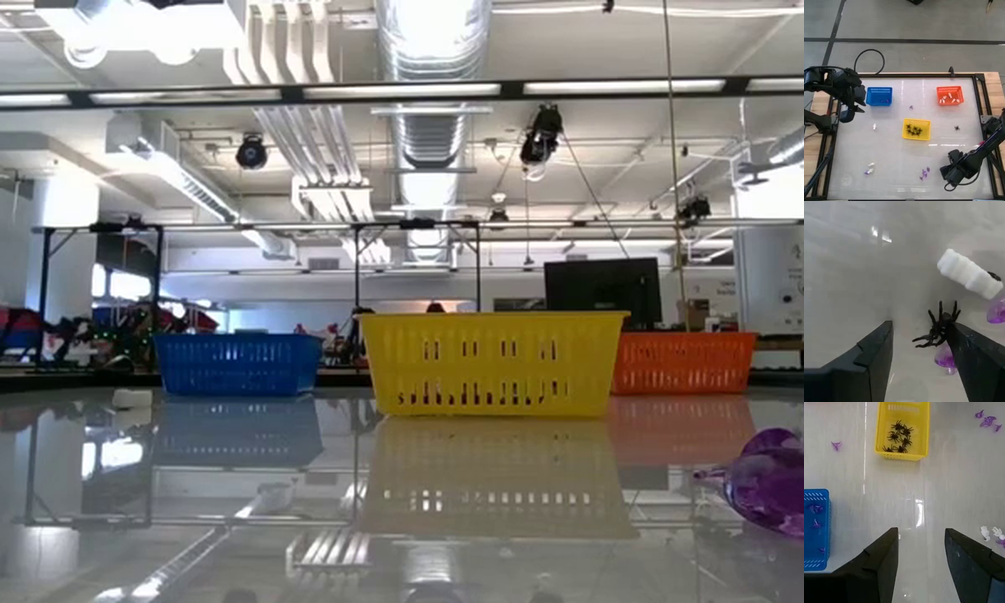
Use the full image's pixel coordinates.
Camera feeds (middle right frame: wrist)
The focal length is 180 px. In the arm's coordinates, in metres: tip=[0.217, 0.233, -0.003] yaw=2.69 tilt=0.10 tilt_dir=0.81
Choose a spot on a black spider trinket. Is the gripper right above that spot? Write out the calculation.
Black spider trinket: at (937, 330)
Going straight down, the gripper lands at: (926, 331)
Gap right in the picture: about 0.006 m
Gap up in the picture: about 0.001 m
Picture right, in the arm's axes = (cos(yaw), sin(yaw)) = (cos(2.69), sin(2.69)) = (-0.900, 0.436)
Picture up, in the arm's axes = (-sin(yaw), cos(yaw)) = (-0.436, -0.900)
Move = gap right * picture right + gap up * picture up = 0.006 * (-0.900, 0.436) + 0.001 * (-0.436, -0.900) = (-0.006, 0.002) m
Goal = tip + move = (0.217, 0.233) + (-0.006, 0.002) = (0.211, 0.235) m
Distance to move = sqrt((-0.006)^2 + 0.002^2) = 0.006 m
Lined up (within 0.02 m)? 0.006 < 0.02, so yes
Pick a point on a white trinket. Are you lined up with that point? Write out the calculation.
White trinket: at (969, 272)
Going straight down, the gripper lands at: (926, 331)
Gap right in the picture: about 0.017 m
Gap up in the picture: about 0.040 m
Picture right, in the arm's axes = (cos(yaw), sin(yaw)) = (cos(2.69), sin(2.69)) = (-0.900, 0.436)
Picture up, in the arm's axes = (-sin(yaw), cos(yaw)) = (-0.436, -0.900)
Move = gap right * picture right + gap up * picture up = 0.017 * (-0.900, 0.436) + 0.040 * (-0.436, -0.900) = (-0.033, -0.029) m
Goal = tip + move = (0.217, 0.233) + (-0.033, -0.029) = (0.184, 0.204) m
Distance to move = sqrt((-0.033)^2 + (-0.029)^2) = 0.044 m
Lined up (within 0.02 m)? 0.044 >= 0.02, so no
